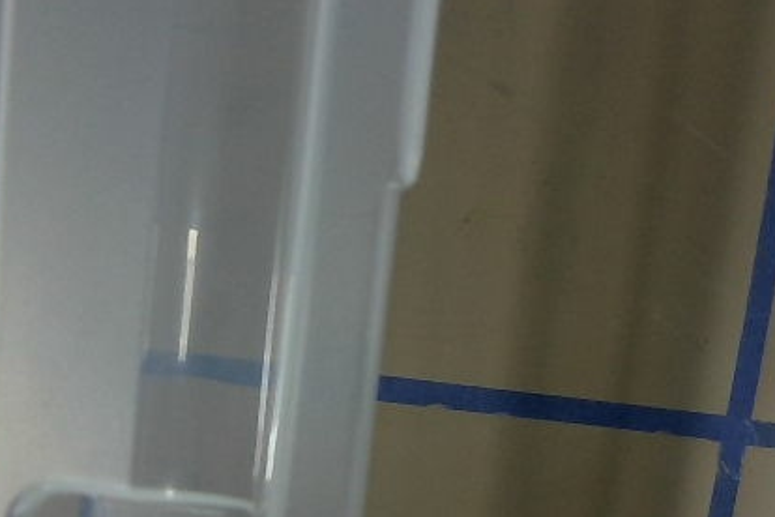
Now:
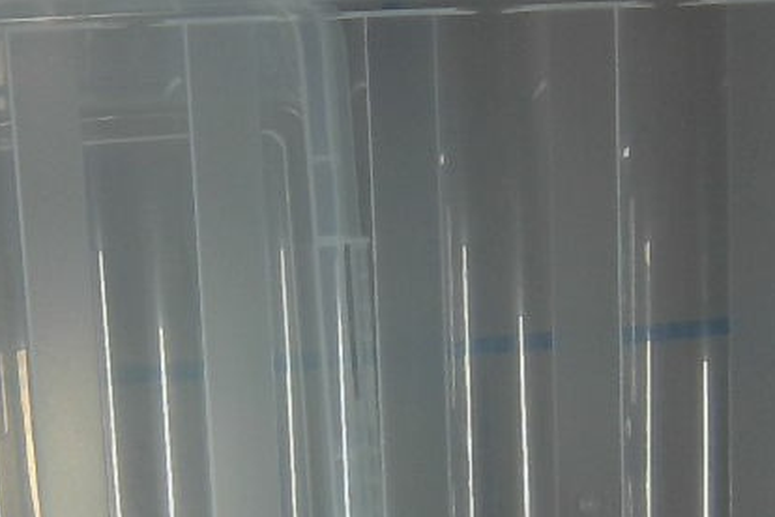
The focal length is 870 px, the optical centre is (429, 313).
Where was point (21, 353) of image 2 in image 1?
out of view
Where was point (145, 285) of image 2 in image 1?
out of view
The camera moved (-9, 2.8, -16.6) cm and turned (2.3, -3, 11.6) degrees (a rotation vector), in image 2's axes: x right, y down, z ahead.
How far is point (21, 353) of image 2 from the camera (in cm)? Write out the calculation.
Same point in image 1: out of view, so can't triangulate
Depth by eye ≈ 47.7 cm
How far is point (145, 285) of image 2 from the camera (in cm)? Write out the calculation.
Same point in image 1: out of view, so can't triangulate
Depth by eye ≈ 47.5 cm
